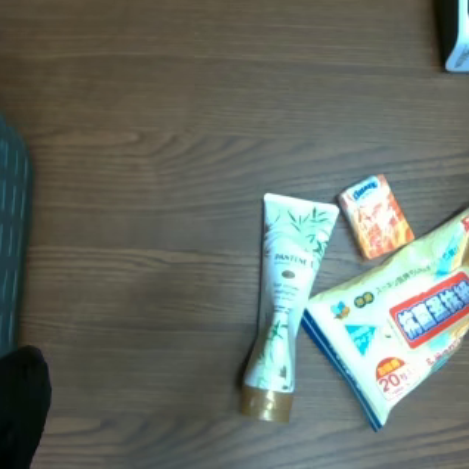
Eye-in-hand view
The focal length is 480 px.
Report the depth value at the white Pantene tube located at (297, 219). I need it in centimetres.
Around 48.3 centimetres.
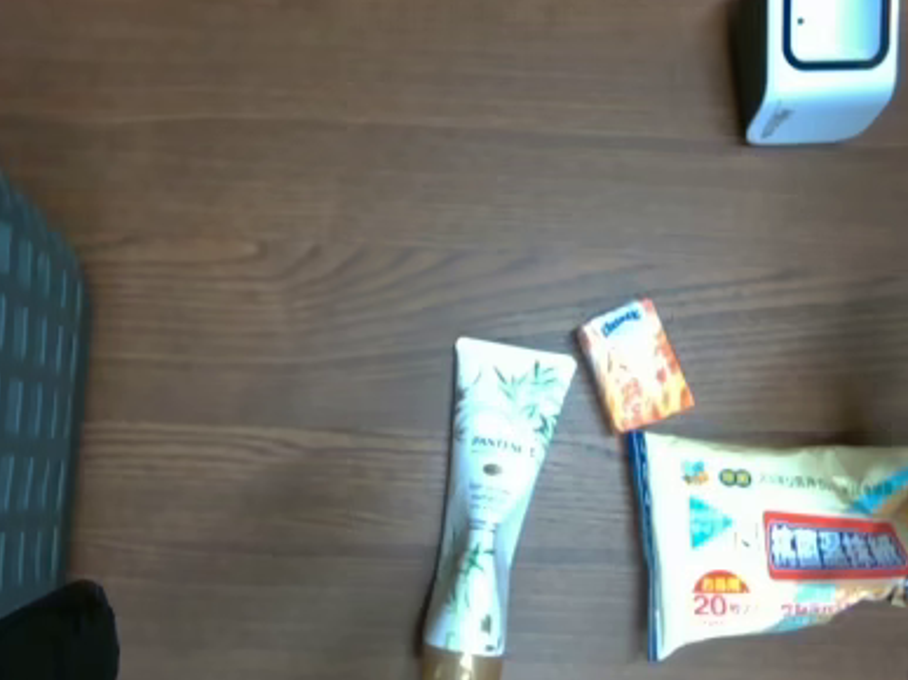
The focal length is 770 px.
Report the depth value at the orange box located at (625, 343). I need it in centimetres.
Around 48.5 centimetres.
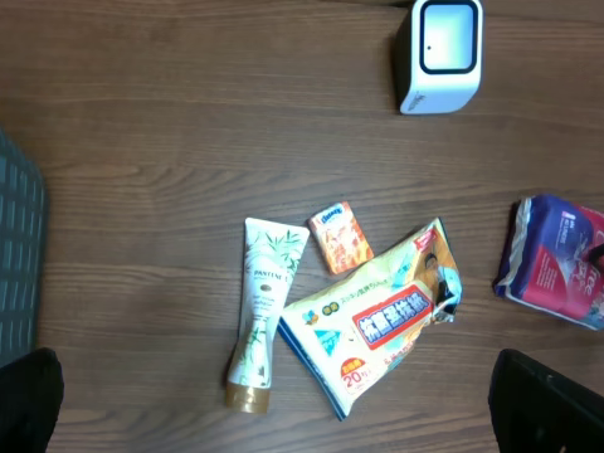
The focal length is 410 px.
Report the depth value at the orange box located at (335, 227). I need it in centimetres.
Around 48.3 centimetres.
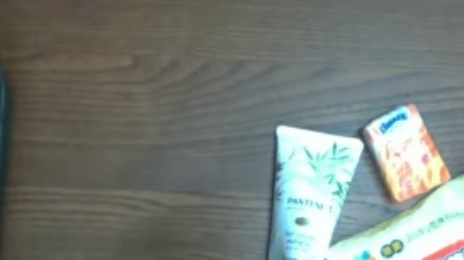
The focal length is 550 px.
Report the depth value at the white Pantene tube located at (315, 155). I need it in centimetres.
Around 48.1 centimetres.
